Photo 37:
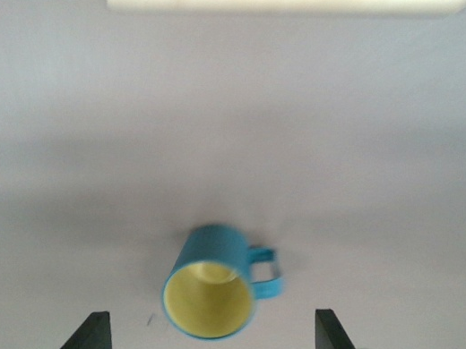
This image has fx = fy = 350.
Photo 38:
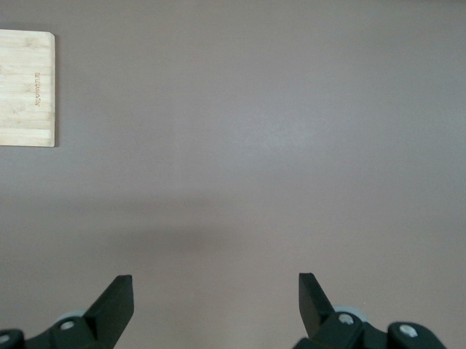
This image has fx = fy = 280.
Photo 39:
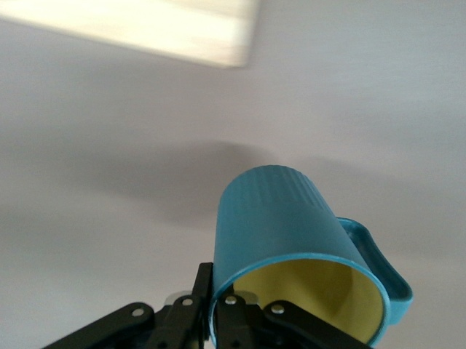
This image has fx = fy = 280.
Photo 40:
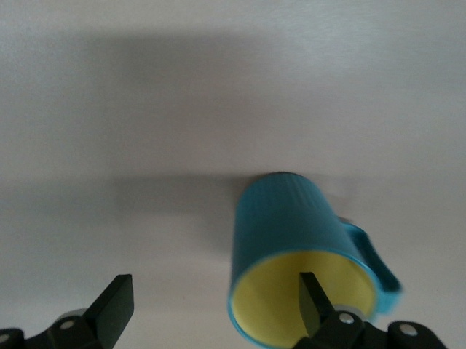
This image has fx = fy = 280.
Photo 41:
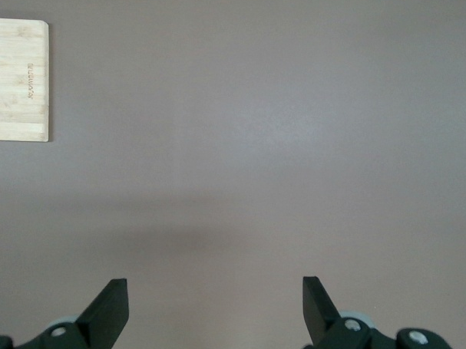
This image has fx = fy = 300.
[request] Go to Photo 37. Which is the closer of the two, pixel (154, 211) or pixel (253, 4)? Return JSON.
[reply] {"value": "pixel (253, 4)"}
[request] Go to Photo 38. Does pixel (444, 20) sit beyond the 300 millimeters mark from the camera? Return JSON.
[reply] {"value": true}
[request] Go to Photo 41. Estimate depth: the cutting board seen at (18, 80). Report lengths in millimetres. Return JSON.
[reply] {"value_mm": 592}
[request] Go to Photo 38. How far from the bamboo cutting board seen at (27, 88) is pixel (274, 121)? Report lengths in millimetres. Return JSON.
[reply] {"value_mm": 530}
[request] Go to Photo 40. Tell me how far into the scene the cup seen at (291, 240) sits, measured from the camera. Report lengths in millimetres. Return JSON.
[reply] {"value_mm": 139}
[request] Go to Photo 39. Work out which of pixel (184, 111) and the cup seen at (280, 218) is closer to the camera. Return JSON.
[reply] {"value": "cup seen at (280, 218)"}
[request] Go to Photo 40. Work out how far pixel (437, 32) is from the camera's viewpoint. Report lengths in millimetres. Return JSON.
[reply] {"value_mm": 173}
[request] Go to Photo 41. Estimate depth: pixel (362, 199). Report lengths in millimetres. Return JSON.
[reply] {"value_mm": 624}
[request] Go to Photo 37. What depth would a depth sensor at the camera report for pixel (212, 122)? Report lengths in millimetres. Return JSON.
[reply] {"value_mm": 371}
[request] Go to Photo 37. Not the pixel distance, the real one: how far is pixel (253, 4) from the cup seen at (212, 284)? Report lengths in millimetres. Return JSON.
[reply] {"value_mm": 291}
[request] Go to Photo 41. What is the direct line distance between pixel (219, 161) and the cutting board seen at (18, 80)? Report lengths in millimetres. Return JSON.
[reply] {"value_mm": 436}
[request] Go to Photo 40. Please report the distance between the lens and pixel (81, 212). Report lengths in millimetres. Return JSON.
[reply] {"value_mm": 230}
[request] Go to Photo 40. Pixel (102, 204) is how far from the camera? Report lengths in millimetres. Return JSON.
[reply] {"value_mm": 226}
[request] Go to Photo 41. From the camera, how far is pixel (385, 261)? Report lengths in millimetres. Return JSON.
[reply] {"value_mm": 633}
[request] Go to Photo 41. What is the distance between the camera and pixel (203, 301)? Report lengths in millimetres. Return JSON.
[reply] {"value_mm": 639}
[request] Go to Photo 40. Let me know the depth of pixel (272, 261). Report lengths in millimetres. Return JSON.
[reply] {"value_mm": 172}
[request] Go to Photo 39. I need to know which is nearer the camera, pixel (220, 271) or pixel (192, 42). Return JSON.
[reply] {"value": "pixel (220, 271)"}
